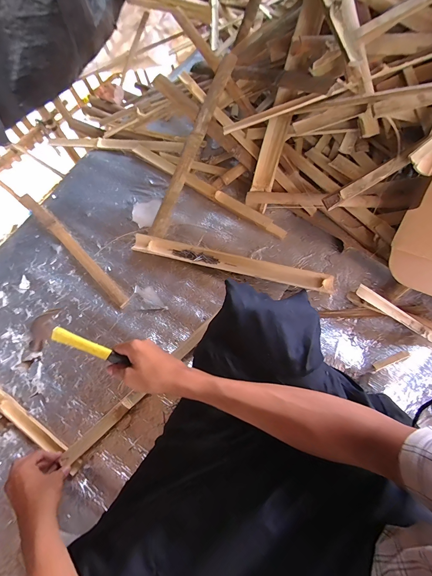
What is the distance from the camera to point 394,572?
27.2 cm

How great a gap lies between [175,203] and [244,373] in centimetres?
50.3

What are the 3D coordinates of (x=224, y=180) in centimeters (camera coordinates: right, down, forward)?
(2.5, -30.7, 80.4)

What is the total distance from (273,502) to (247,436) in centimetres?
8.7

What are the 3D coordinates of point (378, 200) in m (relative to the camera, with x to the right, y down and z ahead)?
(0.410, -0.220, 0.712)

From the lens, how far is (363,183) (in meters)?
0.625

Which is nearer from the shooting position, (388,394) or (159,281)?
(388,394)

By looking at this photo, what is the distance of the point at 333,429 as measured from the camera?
14.10 inches

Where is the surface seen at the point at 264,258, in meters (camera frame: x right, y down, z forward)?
(0.124, -0.076, 0.714)

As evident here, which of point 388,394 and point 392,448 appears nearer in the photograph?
point 392,448

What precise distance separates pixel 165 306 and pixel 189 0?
1.292m

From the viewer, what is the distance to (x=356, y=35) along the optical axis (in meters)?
0.548

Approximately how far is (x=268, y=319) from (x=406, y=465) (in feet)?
0.760

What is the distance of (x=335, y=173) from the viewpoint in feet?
2.511

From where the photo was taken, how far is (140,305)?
0.705 m

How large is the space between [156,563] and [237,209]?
0.713m

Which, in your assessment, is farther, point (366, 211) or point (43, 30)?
point (43, 30)

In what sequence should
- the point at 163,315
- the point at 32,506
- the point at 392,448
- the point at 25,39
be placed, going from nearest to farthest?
the point at 392,448
the point at 32,506
the point at 163,315
the point at 25,39

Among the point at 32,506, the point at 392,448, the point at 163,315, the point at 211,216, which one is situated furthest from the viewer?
the point at 211,216

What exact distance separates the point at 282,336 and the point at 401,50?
68.4 cm

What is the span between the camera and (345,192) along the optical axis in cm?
63.3

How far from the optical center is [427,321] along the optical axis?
591 millimetres

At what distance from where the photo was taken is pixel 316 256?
70.2 centimetres
